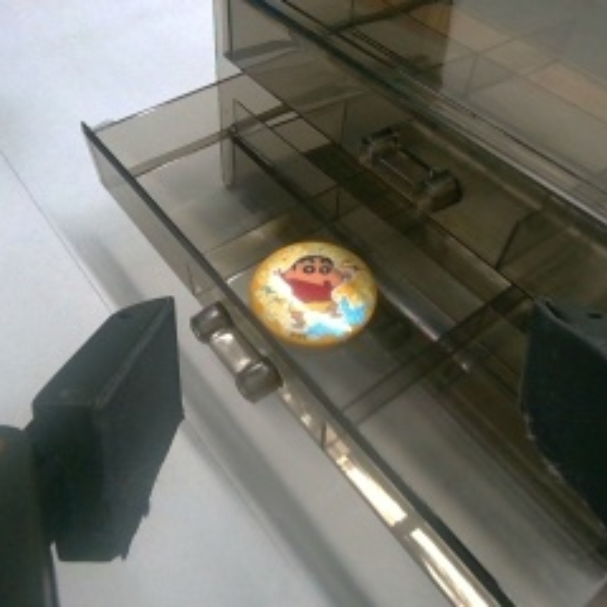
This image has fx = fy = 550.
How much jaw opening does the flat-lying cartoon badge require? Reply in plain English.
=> 4.2 cm
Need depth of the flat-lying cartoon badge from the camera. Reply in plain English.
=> Roughly 18.9 cm.
